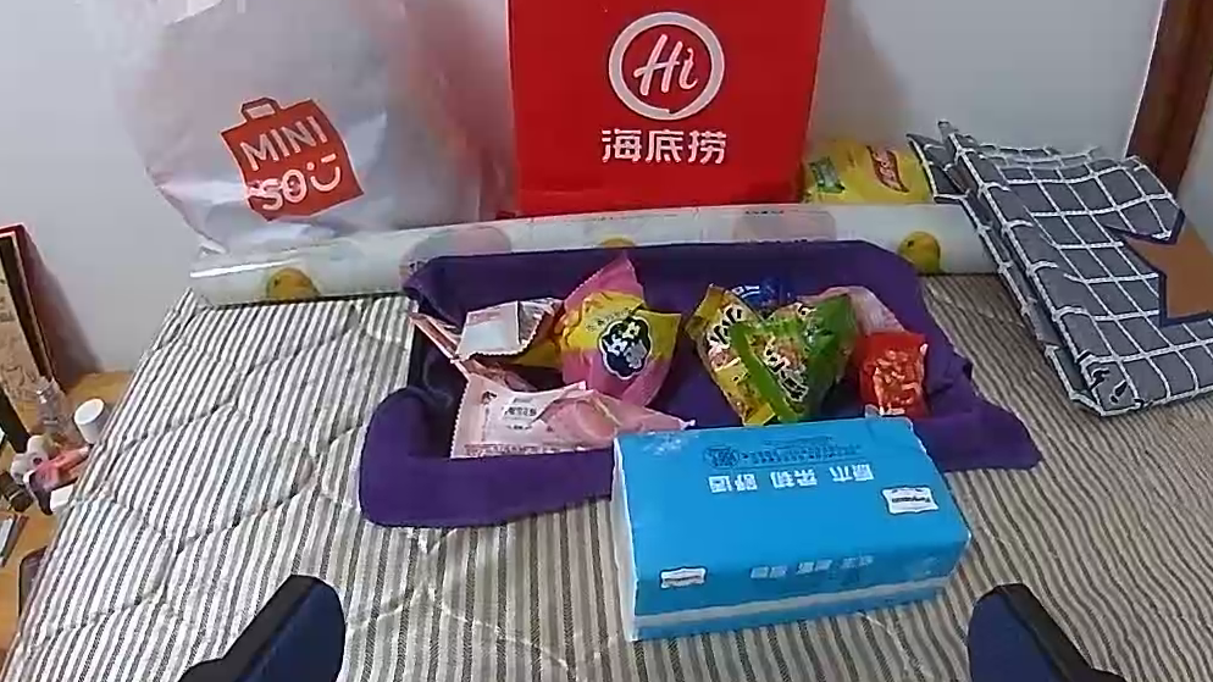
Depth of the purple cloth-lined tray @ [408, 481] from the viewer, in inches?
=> About 14.4 in from the camera.
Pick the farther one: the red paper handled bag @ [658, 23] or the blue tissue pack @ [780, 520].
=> The red paper handled bag is farther.
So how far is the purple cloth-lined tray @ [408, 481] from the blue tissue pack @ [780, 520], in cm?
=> They're about 18.7 cm apart.
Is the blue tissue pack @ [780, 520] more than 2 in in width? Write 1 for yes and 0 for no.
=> 1
